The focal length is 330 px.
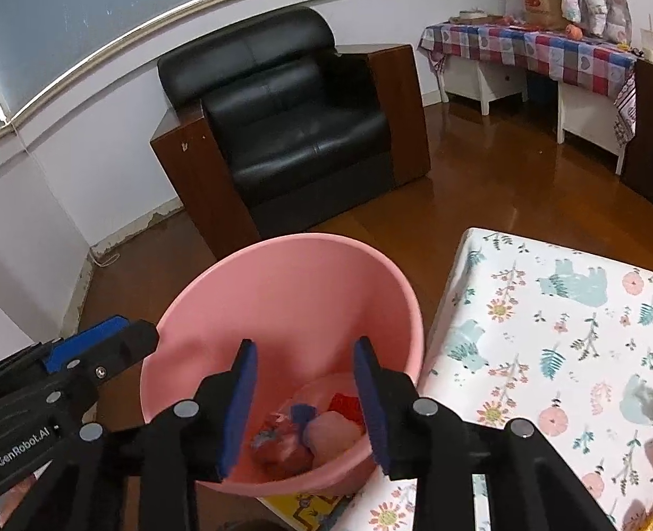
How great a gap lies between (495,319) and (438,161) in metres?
1.272

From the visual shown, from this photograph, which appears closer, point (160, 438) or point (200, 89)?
point (160, 438)

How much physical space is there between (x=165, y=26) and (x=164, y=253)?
1.090 metres

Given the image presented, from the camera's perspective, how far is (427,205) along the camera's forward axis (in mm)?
1126

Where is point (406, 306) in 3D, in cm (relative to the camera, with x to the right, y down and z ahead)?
(5.3, 2.7, 21.2)

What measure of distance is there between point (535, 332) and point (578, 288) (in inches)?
2.37

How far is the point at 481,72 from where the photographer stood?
1415 mm

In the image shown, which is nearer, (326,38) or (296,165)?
(296,165)

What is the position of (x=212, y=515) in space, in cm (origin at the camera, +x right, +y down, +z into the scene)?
(-23.3, 53.3, 51.5)

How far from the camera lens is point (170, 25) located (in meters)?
1.067

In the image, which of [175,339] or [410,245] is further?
[410,245]

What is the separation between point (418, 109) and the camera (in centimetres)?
102.8

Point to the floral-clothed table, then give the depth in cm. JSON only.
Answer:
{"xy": [575, 330], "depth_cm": 19.2}

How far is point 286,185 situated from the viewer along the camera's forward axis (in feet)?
3.301

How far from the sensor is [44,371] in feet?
0.409

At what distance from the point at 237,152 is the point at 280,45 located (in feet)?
1.990

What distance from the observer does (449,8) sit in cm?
145.7

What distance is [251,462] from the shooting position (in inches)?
10.63
